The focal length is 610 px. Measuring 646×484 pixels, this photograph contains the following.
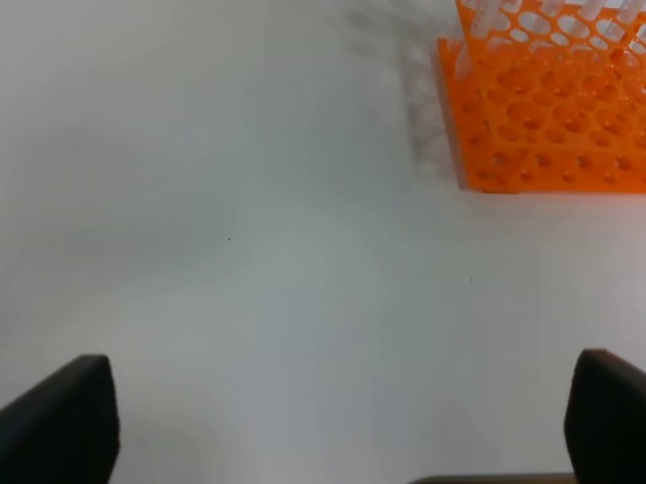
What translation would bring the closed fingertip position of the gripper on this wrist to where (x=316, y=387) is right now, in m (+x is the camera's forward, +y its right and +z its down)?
(0.256, -0.011, 0.058)

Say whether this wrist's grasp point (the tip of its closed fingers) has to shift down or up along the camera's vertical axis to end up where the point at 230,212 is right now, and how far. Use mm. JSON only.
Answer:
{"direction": "up", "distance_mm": 54}

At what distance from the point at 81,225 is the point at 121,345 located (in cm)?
9.1

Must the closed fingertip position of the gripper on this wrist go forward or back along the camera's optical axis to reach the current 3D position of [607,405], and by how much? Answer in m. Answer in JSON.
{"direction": "back", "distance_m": 0.026}

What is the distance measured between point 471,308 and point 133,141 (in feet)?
0.892

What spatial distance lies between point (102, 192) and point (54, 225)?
0.039 meters

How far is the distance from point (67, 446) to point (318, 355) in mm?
308

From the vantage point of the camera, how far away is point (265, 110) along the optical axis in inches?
19.33

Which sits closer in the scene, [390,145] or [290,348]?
[290,348]

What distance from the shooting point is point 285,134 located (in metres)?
0.482

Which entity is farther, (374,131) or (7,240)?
(374,131)

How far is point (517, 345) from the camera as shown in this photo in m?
0.423

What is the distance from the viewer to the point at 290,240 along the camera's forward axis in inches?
17.01

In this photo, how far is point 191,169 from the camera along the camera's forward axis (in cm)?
44.7

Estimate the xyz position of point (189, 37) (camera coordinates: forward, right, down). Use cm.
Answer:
(51.7, -11.7, -17.4)

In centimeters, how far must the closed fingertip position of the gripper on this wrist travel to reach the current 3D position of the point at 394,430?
26.7

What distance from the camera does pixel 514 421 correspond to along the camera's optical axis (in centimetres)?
39.3

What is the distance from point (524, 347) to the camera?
1.387ft

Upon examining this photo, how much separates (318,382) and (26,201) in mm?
227

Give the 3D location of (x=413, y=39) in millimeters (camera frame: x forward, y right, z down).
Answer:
(571, 78, -191)

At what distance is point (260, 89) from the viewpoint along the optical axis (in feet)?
1.646

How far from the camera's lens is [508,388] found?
1.327ft

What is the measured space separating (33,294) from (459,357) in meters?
0.273

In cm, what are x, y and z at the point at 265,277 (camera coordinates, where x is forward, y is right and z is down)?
(41.3, -4.2, 2.2)
